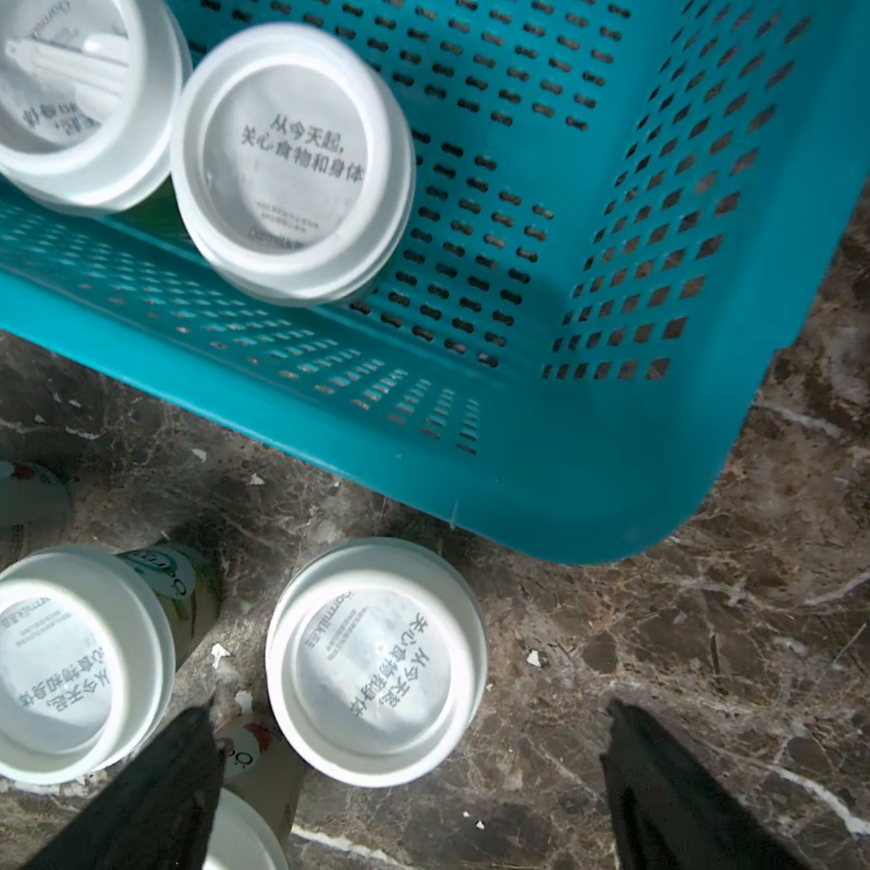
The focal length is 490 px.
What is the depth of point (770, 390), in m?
0.21
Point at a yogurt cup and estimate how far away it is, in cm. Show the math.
Location: (376, 629)
Edge pixels: (265, 662), (487, 662)
Apparent size = 487 - 265 = 222 px
Real size ≈ 6.9 cm
Depth = focal length × real size / apparent size = 490 × 6.9 / 222 = 15.2 cm
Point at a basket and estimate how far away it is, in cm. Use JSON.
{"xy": [647, 146], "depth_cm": 17.7}
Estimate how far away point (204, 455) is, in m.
0.23
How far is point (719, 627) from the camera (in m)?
0.22
